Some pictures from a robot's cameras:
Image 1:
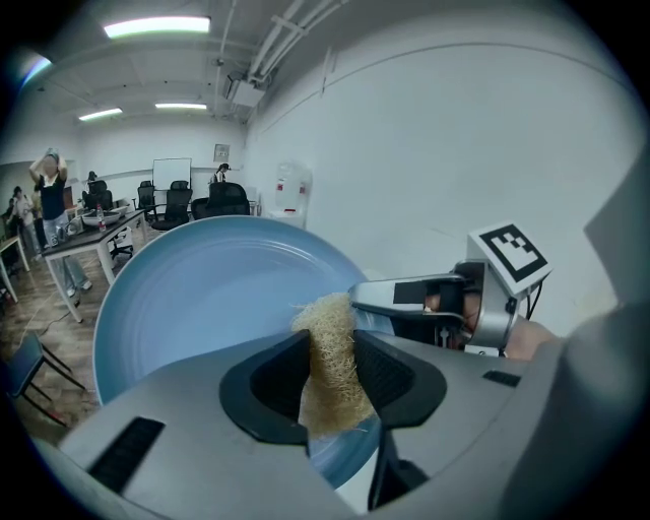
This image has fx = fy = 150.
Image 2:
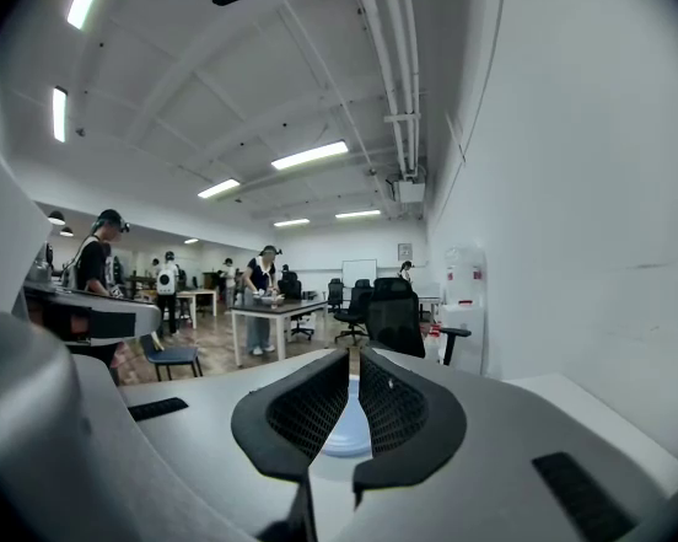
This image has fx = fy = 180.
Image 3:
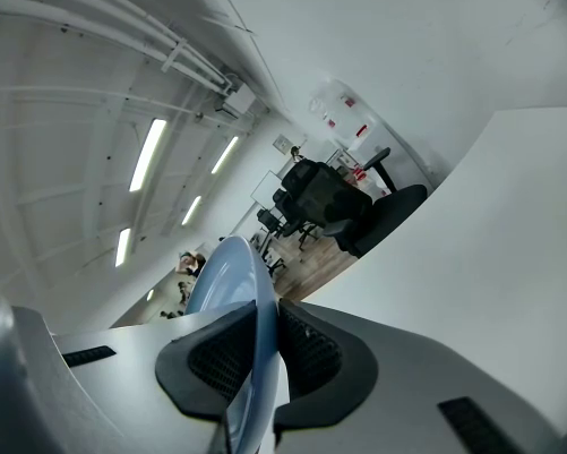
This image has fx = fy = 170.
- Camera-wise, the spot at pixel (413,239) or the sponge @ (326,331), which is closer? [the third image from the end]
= sponge @ (326,331)
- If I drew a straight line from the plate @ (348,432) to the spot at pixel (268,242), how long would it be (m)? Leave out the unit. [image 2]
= 6.061
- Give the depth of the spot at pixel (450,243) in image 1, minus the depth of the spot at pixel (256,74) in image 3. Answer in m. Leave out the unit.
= -1.546
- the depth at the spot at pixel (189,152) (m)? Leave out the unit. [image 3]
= 3.576
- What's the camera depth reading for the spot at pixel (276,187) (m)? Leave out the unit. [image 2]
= 4.274
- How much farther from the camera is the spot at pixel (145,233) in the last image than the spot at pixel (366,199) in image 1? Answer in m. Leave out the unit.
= 3.164
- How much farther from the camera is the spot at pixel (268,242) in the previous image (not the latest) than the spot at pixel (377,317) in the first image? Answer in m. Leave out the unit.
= 5.634
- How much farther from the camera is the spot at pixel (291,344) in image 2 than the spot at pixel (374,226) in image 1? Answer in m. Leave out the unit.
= 2.056
